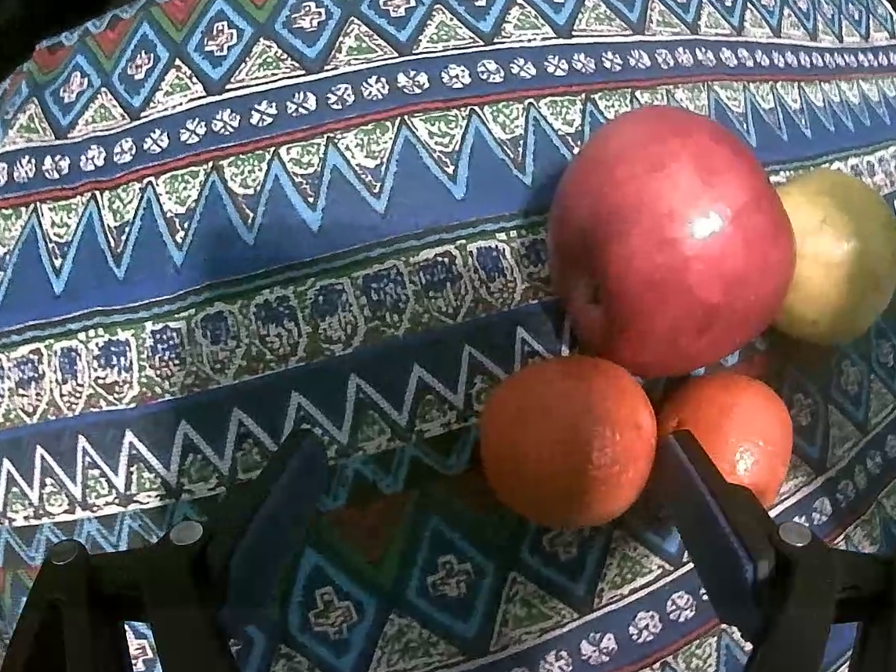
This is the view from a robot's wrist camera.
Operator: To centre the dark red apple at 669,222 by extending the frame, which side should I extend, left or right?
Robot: Right.
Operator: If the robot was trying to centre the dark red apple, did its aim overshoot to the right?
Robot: No.
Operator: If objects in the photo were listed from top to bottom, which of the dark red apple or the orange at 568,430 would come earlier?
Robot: The dark red apple.
